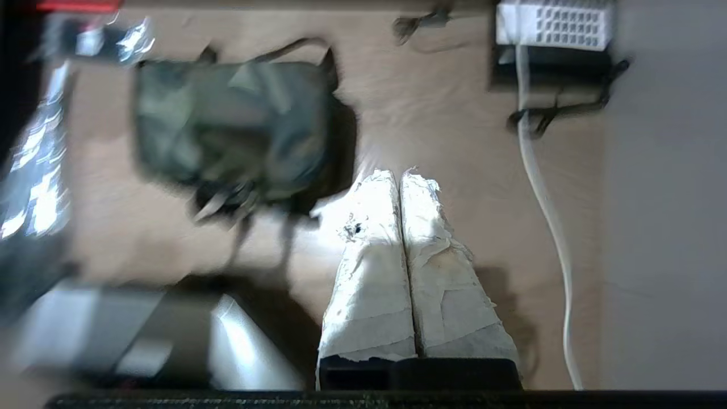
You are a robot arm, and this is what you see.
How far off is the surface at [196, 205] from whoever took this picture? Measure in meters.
0.604 m
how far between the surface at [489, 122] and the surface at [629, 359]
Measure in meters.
0.471 m
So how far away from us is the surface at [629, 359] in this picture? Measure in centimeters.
59.3 cm
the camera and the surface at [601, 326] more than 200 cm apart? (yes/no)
No
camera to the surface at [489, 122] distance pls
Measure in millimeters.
718 mm
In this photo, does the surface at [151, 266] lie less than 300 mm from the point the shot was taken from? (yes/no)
No
